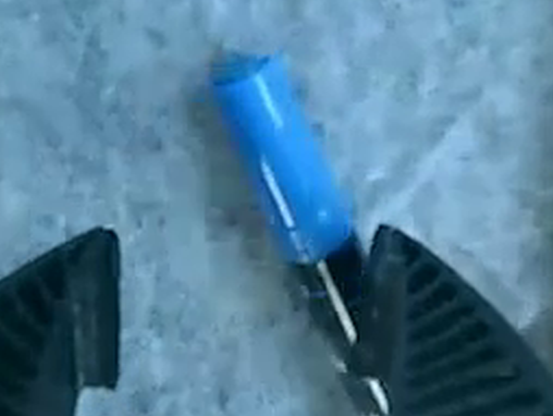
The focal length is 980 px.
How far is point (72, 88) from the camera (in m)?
0.121
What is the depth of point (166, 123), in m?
0.123
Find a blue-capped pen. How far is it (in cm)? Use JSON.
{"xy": [284, 155], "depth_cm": 11.7}
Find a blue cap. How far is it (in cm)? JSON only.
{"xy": [303, 199], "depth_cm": 11.9}
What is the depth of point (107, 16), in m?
0.119
